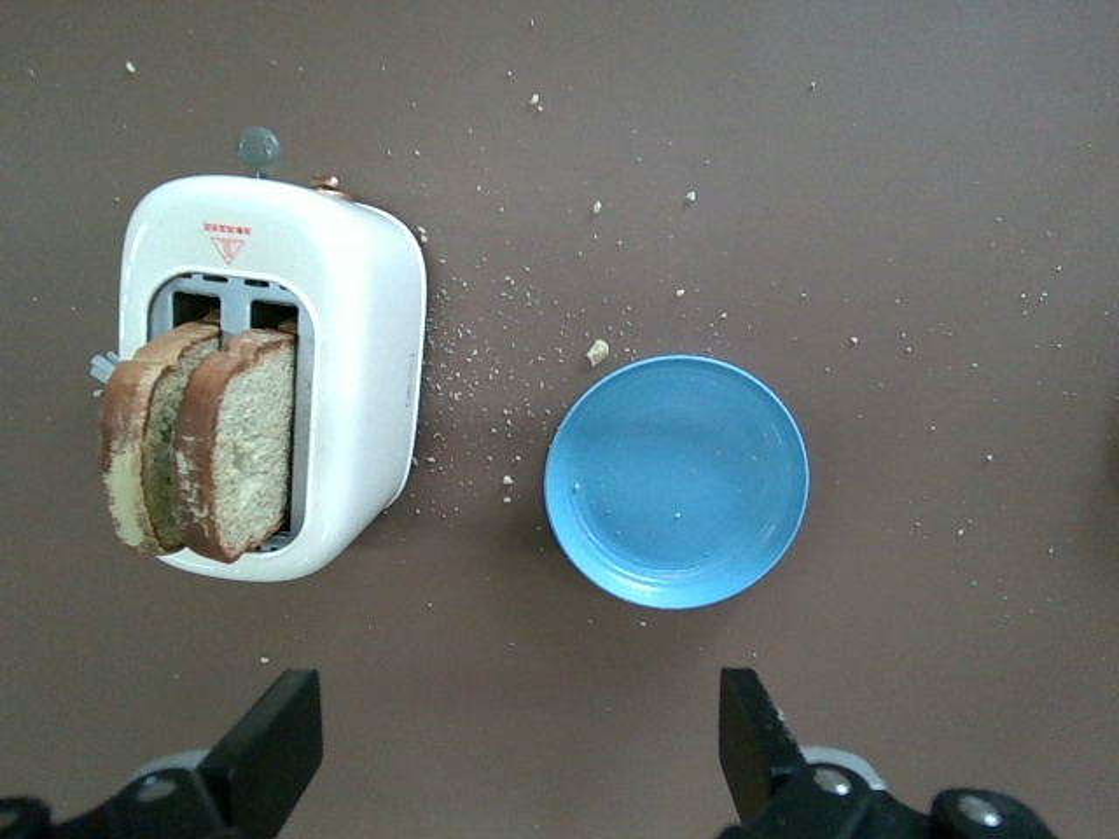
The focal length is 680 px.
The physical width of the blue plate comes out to 8 inches.
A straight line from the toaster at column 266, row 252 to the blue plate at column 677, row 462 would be 13 inches long.
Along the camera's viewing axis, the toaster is 13 inches out.
